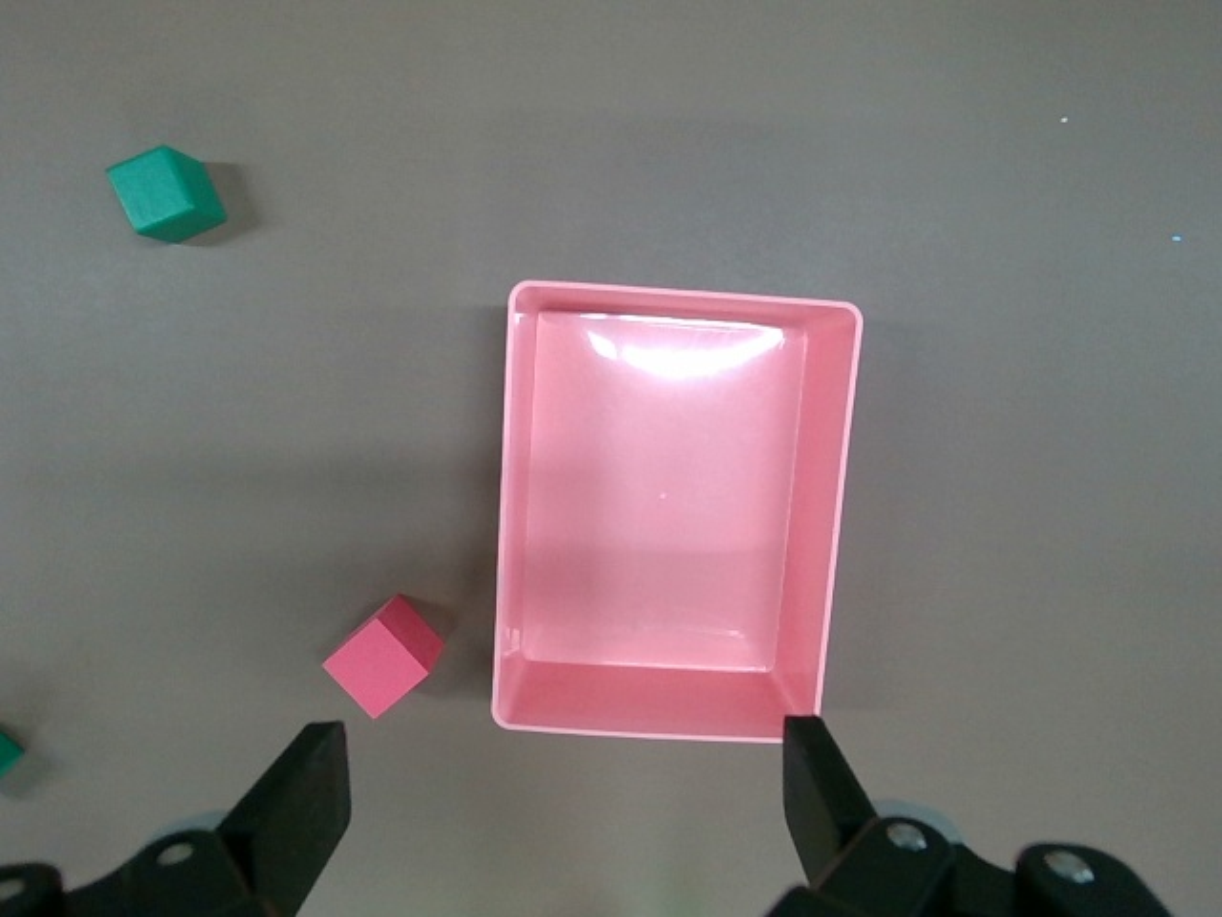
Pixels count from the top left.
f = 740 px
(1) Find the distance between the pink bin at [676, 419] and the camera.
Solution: Roughly 60.6 cm.
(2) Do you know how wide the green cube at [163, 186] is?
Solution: Around 6.3 cm, I'd say.
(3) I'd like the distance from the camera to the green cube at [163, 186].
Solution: 52.6 cm.
